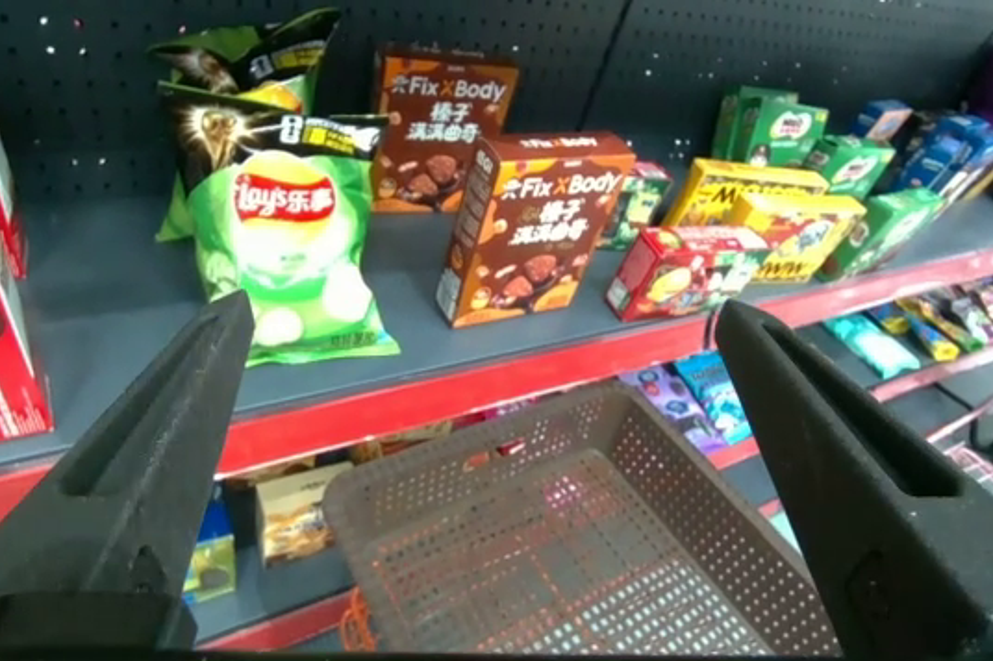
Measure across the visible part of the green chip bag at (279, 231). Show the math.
Real span: about 19.5 cm
Edges: (274, 110), (286, 361)
Span in the image = sqrt((286 - 274)^2 + (361 - 110)^2) = 251 px
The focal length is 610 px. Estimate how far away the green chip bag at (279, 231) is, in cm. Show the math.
Depth = focal length * real span / span in the image = 610 * 19.5 / 251 = 47.4 cm
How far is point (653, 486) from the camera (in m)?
0.64
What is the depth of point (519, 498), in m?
0.62
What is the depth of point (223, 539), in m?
0.70
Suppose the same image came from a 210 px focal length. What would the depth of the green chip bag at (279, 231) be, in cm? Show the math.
Depth = focal length * real span / span in the image = 210 * 19.5 / 251 = 16.3 cm
